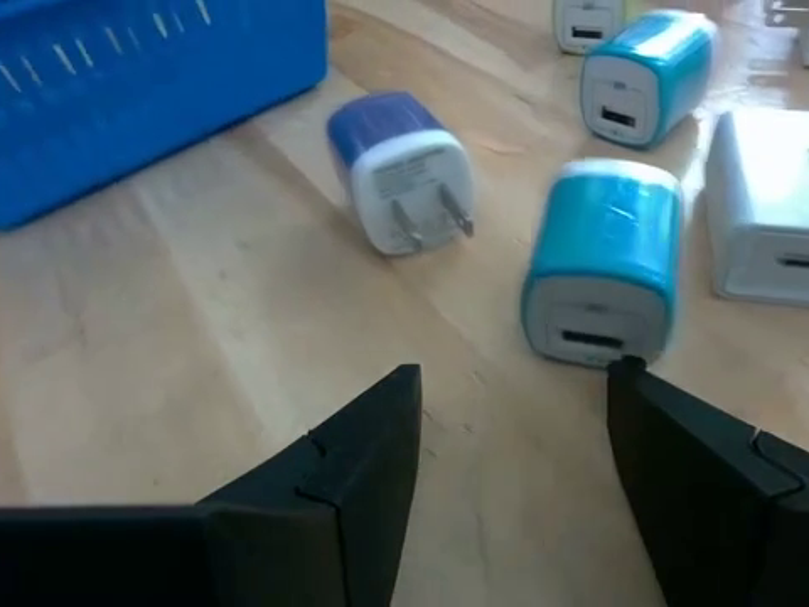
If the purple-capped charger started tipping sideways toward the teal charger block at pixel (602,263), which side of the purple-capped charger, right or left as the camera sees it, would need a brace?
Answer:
Right
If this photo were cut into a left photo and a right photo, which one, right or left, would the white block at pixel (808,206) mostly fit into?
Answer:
Right
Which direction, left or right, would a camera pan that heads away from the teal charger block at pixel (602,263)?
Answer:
Left
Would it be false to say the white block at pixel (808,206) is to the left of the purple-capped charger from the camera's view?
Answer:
Yes
